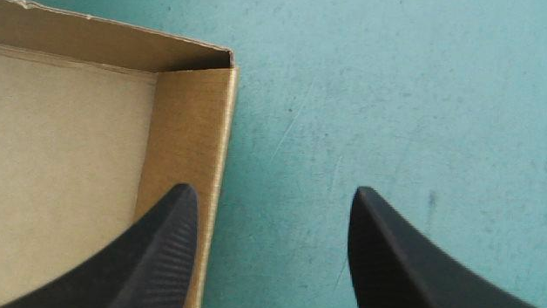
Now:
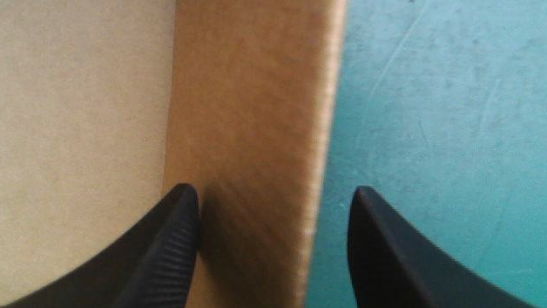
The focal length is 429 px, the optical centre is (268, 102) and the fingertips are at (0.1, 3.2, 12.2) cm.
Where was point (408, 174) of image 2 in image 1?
[292, 216]
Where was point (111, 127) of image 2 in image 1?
[102, 184]
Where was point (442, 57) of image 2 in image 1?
[308, 143]
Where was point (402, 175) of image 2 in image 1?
[288, 217]
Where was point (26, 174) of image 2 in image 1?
[38, 217]
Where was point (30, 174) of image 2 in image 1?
[40, 217]
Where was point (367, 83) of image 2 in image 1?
[266, 157]
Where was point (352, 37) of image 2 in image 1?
[258, 129]
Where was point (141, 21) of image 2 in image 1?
[131, 117]
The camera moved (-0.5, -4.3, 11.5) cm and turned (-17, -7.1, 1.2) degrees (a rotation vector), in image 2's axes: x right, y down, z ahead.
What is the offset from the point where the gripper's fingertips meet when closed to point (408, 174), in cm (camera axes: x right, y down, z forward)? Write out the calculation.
Match in image 1: (292, 216)
Lens distortion: small
Without the rotation = (292, 216) rotated by (17, 7.1, -1.2) degrees = (346, 86)
Parallax in y = 86 − 174 = -88 px
Pixels from centre = 86 − 102 = -16 px
Depth = (focal length × move down − pixels from centre × move ahead) / parallax = (429 × (-4.3) − (-16) × 11.5) / (-88) = (-1844.7 − (-184)) / (-88) = -1660.7 / (-88) = 18.9 cm
Right of the camera = (x − centre x) × depth / focal length = (408 − 268) × 18.9 / 429 = 6.2 cm
Down from the camera = (y − centre y) × depth / focal length = (174 − 102) × 18.9 / 429 = 3.2 cm
Offset = (right, down, depth) − fingertips = (6.2, 3.2, 18.9) − (0.1, 3.2, 12.2) = (6.1, 0.0, 6.7) cm
If I closed now, would that point be between the fingertips? no
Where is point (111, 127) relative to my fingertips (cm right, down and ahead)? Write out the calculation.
Match in image 1: (102, 184)
Lens distortion: small
Without the rotation = (102, 184) rotated by (17, 7.1, -1.2) degrees = (163, 57)
Parallax in y = 57 − 127 = -70 px
Pixels from centre = 57 − 102 = -45 px
Depth = (focal length × move down − pixels from centre × move ahead) / parallax = (429 × (-4.3) − (-45) × 11.5) / (-70) = (-1844.7 − (-517.5)) / (-70) = -1327.2 / (-70) = 19.0 cm
Right of the camera = (x − centre x) × depth / focal length = (111 − 268) × 19.0 / 429 = -7.0 cm
Down from the camera = (y − centre y) × depth / focal length = (127 − 102) × 19.0 / 429 = 1.1 cm
Offset = (right, down, depth) − fingertips = (-7.0, 1.1, 19.0) − (0.1, 3.2, 12.2) = (-7.1, -2.1, 6.8) cm
If I closed now, would that point be between the fingertips? no
